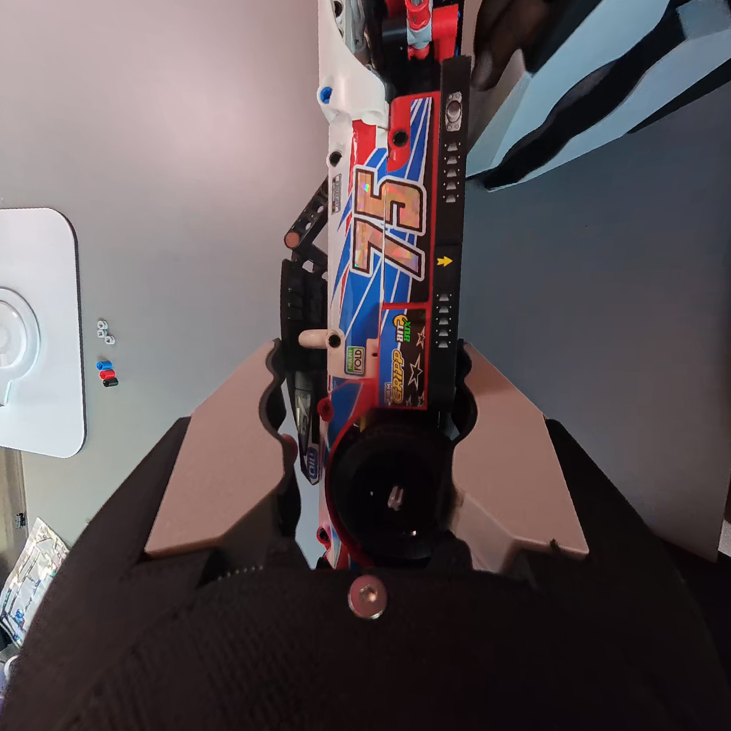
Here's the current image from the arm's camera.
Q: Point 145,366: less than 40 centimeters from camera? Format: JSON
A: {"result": true}
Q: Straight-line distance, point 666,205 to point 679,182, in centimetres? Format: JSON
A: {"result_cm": 1.3}
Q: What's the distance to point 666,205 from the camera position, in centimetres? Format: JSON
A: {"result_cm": 18.4}
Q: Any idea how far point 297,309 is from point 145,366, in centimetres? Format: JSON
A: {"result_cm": 22.5}
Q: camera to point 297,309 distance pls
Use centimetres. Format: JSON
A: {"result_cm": 13.3}
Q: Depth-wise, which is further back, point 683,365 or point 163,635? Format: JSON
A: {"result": "point 683,365"}
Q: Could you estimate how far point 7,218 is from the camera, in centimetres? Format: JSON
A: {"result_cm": 30.6}
